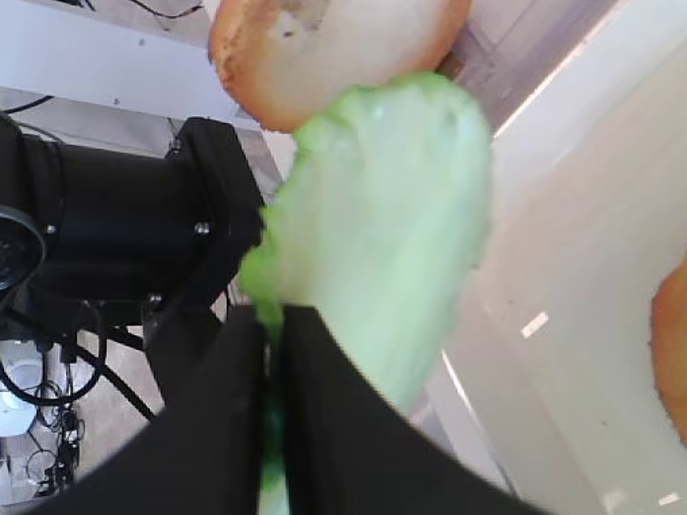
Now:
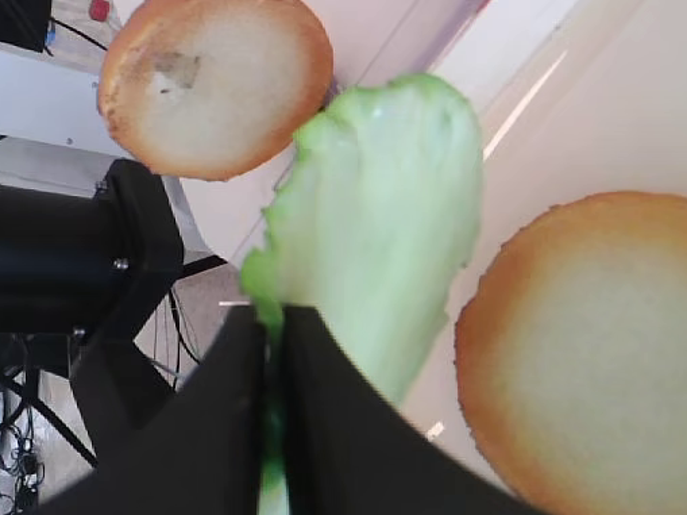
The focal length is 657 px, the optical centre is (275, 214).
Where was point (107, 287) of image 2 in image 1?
[187, 252]
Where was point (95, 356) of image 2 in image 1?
[172, 323]
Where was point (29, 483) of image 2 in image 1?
[69, 439]
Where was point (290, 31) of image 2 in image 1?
out of view
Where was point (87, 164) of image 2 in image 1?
[131, 124]
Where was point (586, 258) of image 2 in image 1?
out of view
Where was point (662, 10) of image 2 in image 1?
out of view
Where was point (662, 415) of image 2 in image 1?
out of view
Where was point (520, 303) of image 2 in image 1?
out of view
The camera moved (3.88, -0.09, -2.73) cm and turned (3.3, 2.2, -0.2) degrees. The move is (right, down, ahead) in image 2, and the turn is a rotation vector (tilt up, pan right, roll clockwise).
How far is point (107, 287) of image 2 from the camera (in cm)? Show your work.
Match in image 1: (187, 252)
Lens distortion: small
Without the rotation = (187, 252) rotated by (-3.3, -2.2, 0.2) degrees = (160, 290)
Disparity in x = 160 - 107 = 53 px
Pixels from centre = 160 - 275 = -115 px
Depth = (focal length * move right - pixels from centre * move ahead) / disparity = (657 * 3.88 - (-115) * (-2.73)) / 53 = (2549.16 - 313.95) / 53 = 2235.21 / 53 = 42.2 cm
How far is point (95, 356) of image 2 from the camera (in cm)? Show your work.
Match in image 1: (172, 323)
Lens distortion: small
Without the rotation = (172, 323) rotated by (-3.3, -2.2, 0.2) degrees = (144, 363)
Disparity in x = 144 - 95 = 49 px
Pixels from centre = 144 - 275 = -131 px
Depth = (focal length * move right - pixels from centre * move ahead) / disparity = (657 * 3.88 - (-131) * (-2.73)) / 49 = (2549.16 - 357.63) / 49 = 2191.53 / 49 = 44.7 cm
